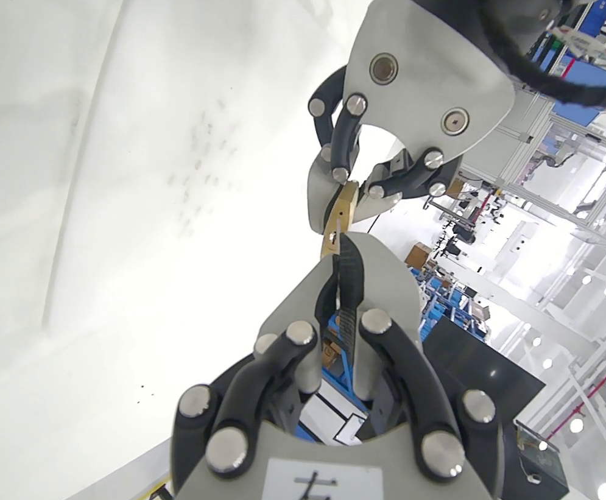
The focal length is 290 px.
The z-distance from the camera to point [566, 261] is 16.6 ft.
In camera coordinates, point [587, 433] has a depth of 12.4 ft.
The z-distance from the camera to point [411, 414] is 0.2 ft.
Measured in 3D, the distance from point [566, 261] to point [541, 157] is 12.5 ft.
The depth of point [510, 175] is 8.8 ft.
